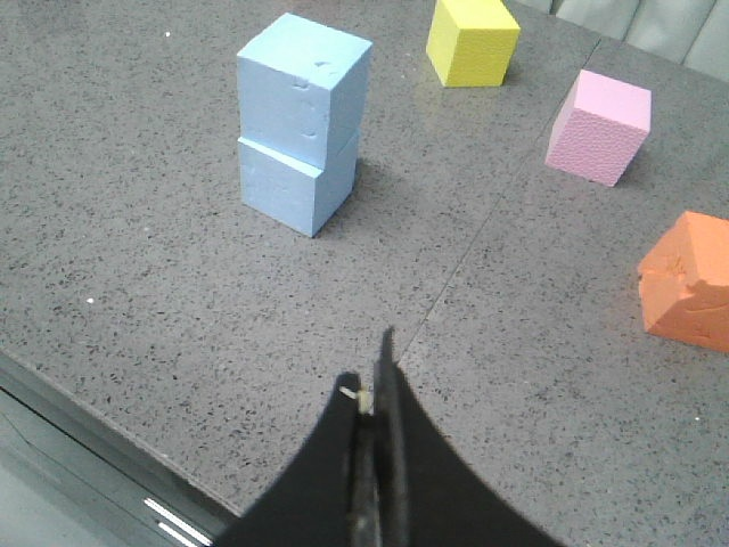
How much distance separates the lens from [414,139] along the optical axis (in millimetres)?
483

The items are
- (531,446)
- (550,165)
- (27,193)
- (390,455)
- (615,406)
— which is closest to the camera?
(390,455)

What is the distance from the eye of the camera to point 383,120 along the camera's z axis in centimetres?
49.4

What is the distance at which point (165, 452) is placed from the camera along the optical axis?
0.956ft

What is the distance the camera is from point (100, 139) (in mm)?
431

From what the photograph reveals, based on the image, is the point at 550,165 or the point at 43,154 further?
the point at 550,165

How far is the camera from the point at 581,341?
0.37 m

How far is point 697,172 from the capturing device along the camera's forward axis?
508 mm

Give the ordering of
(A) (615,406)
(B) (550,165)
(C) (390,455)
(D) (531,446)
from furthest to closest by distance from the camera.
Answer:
1. (B) (550,165)
2. (A) (615,406)
3. (D) (531,446)
4. (C) (390,455)

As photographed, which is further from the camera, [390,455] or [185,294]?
[185,294]

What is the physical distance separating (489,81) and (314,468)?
52.4 cm

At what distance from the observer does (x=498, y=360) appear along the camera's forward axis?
0.35m

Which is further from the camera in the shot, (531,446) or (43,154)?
(43,154)

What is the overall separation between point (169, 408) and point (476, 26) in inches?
15.83

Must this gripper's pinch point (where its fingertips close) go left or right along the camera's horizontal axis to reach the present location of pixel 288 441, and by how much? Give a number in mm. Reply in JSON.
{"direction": "left", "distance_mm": 42}

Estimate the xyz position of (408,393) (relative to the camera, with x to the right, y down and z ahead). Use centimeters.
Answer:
(0.9, 2.4, 10.1)

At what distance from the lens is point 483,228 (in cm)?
42.6

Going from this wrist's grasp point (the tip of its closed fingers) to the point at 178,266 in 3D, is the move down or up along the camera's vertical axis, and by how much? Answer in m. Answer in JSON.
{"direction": "up", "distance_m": 0.028}

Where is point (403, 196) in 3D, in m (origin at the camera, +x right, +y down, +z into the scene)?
(0.033, -0.050, 0.437)

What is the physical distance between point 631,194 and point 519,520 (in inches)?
18.43

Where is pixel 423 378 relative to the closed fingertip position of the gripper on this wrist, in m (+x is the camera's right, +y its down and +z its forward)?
(0.034, 0.040, 0.222)

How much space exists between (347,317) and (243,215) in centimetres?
11.1

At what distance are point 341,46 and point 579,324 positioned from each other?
0.782 ft

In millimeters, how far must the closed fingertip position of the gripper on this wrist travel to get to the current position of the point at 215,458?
205

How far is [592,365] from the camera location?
1.184 feet

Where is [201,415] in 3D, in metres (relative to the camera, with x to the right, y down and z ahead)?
(-0.087, 0.084, 0.306)

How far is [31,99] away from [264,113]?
23.1 cm
